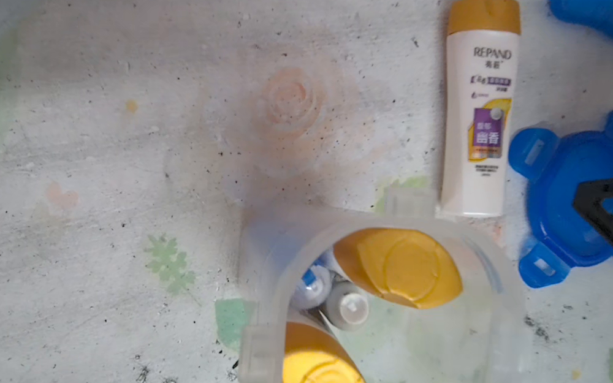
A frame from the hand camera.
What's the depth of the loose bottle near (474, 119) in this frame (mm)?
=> ~248 millimeters
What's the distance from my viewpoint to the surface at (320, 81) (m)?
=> ~0.249 meters
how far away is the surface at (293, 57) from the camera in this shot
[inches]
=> ~9.6 inches
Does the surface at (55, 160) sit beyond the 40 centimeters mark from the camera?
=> nope
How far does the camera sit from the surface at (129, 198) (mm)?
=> ~223 millimeters
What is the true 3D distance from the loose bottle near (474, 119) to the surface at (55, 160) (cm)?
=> ~23.4 centimeters
